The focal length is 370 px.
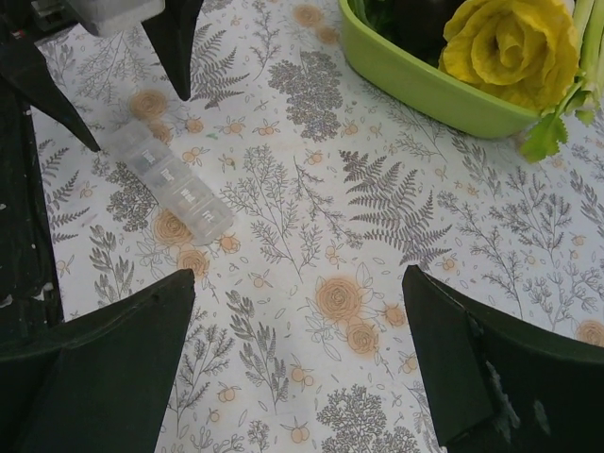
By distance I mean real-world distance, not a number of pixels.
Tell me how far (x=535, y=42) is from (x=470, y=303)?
0.337 metres

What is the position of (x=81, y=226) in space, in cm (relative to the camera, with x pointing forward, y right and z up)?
(34.3, -20.6, 0.4)

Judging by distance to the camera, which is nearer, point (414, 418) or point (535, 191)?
point (414, 418)

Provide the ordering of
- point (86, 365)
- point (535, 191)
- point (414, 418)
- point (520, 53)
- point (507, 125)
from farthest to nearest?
1. point (535, 191)
2. point (507, 125)
3. point (520, 53)
4. point (414, 418)
5. point (86, 365)

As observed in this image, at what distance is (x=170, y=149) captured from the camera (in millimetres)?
383

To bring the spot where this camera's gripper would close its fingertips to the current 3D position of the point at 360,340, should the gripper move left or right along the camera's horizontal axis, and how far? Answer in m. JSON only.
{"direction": "right", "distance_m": 0.054}

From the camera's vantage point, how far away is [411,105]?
430 mm

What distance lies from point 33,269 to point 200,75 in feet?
0.859

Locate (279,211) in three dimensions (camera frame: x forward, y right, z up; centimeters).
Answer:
(37.4, -2.3, 1.9)

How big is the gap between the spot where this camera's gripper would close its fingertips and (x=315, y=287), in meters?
0.206

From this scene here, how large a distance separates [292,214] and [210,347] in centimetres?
14.7

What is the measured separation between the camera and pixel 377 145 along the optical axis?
0.417 m

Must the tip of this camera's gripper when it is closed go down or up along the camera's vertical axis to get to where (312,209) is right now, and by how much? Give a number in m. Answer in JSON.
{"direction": "up", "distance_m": 0.040}

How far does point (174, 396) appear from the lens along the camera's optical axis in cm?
30.4

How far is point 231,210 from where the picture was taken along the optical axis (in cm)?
36.8

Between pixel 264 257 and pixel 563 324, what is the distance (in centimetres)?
30.8

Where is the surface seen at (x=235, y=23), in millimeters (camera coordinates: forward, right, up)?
(455, -83, 256)

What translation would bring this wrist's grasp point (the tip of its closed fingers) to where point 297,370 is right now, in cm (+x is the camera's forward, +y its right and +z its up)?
(17.4, -0.3, -10.3)

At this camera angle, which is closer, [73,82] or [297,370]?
[297,370]

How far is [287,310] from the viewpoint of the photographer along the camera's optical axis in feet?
1.117

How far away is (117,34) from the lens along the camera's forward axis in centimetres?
42.6

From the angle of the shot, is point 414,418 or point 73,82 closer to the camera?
point 414,418

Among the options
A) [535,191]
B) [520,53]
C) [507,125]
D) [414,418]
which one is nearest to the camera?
[414,418]

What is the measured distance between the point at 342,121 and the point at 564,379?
0.394 metres

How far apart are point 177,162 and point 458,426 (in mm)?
349

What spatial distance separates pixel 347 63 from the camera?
455 mm

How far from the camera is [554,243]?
402 millimetres
